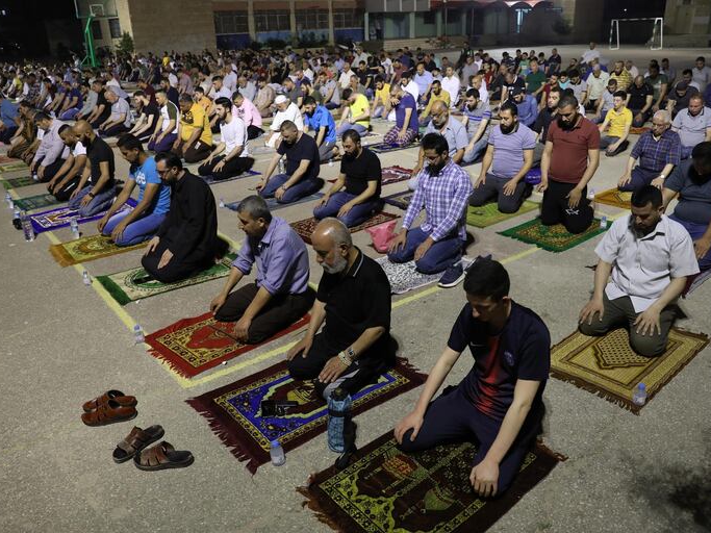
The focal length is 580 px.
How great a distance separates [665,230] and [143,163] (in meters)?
6.87

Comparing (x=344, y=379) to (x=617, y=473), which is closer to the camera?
(x=617, y=473)

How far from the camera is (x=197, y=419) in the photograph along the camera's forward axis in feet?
16.1

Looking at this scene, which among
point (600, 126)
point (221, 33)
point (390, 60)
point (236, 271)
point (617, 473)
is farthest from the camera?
point (221, 33)

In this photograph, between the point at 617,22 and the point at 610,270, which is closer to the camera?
the point at 610,270

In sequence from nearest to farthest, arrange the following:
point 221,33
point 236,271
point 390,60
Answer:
point 236,271 → point 390,60 → point 221,33

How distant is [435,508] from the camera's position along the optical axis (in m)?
3.81

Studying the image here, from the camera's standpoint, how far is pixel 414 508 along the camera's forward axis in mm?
3824

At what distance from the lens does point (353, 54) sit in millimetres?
33469

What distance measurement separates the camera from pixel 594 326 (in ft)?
18.8

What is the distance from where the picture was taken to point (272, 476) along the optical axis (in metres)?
4.25

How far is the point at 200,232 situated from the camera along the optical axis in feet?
24.3

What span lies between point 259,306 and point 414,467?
2.43 metres

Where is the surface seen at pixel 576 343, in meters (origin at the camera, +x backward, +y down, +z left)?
(-5.75, 0.76, -2.19)

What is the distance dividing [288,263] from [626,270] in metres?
3.30

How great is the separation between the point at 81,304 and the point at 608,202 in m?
8.51

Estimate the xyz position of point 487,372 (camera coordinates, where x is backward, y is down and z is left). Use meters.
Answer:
(-3.95, 0.72, -0.90)

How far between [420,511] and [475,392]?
0.89 metres

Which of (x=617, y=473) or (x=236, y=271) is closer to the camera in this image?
(x=617, y=473)

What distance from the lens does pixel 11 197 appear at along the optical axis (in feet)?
39.6

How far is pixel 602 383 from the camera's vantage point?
5.07m

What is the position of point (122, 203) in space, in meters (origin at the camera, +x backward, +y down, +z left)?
(-8.79, -0.96, 3.55)

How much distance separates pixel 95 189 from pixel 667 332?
9.17 meters
